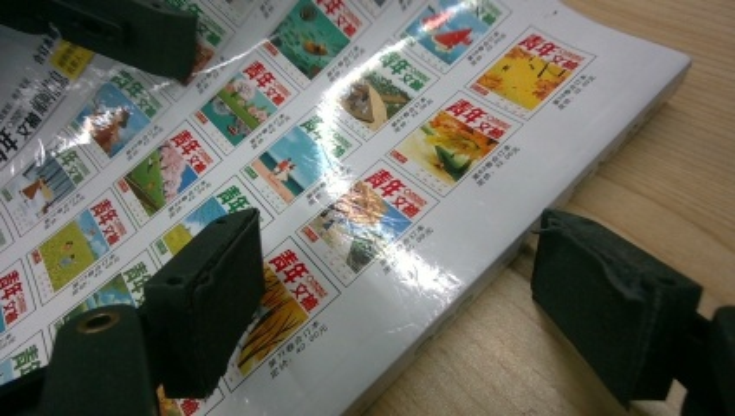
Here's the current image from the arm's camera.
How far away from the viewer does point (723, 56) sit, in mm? Roughly 129mm.
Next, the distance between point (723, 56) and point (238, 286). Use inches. The distance is about 6.8in.
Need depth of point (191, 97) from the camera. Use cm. Maybe 15.0cm.
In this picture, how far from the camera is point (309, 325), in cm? Close to 9.7cm.
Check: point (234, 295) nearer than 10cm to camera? Yep.
